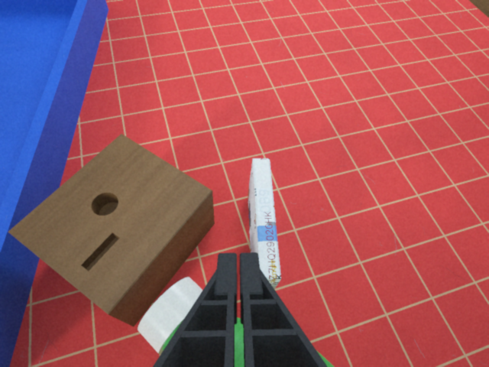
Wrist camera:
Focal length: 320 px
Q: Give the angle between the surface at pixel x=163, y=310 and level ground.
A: 10°.
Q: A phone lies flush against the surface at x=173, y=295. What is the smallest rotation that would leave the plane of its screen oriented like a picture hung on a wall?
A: 75°.
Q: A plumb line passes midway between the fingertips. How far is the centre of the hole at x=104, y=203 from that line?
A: 2.8 in.
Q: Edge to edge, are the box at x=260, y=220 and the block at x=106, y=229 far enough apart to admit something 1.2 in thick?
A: No.
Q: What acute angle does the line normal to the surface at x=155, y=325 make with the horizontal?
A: 56°.
